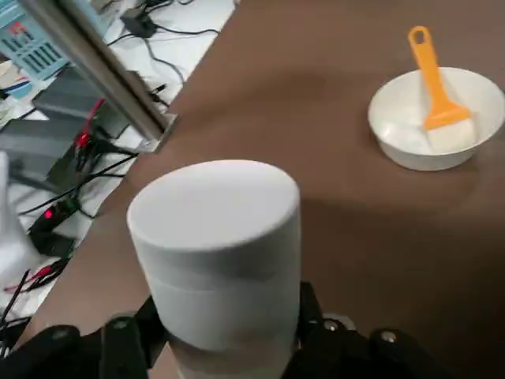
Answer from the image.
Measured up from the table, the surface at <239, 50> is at 0 in.
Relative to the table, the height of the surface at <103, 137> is 1 in.
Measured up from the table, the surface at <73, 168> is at 1 in.
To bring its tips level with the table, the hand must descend 6 in.
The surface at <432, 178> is 0 in above the table.
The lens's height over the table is 12 in.
